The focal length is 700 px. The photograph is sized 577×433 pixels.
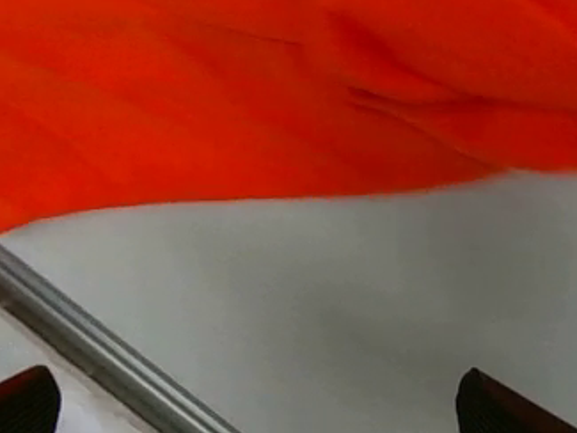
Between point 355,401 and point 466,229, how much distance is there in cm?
8.2

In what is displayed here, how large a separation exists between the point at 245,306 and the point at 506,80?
13.6 cm

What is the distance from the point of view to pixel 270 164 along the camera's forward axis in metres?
0.23

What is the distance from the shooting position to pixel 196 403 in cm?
29.4

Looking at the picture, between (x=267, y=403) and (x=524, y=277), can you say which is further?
(x=267, y=403)

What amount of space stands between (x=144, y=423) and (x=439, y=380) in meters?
0.14

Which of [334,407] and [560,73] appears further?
[334,407]

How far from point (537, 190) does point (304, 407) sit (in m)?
0.12

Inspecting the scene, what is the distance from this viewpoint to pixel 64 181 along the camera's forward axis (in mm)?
258

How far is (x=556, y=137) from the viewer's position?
0.18m

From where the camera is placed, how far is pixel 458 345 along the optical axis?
0.784ft

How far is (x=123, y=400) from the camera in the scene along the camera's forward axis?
30.9cm

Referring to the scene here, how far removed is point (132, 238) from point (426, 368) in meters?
0.12

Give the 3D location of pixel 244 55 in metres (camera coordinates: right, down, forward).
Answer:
(-0.013, -0.047, 0.212)

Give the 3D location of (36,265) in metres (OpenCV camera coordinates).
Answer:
(-0.110, 0.021, 0.301)

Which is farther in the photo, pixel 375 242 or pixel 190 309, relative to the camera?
pixel 190 309

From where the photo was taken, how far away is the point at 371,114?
0.21 meters

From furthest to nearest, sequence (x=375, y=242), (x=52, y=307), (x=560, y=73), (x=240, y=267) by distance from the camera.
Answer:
(x=52, y=307) > (x=240, y=267) > (x=375, y=242) > (x=560, y=73)

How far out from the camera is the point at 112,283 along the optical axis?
0.29 metres

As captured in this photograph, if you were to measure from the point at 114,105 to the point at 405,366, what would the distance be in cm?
13.6

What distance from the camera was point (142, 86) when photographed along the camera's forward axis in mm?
229

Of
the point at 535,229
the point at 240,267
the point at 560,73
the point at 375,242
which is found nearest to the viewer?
the point at 560,73

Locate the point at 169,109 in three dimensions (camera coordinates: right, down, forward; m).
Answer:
(-0.039, -0.035, 0.234)
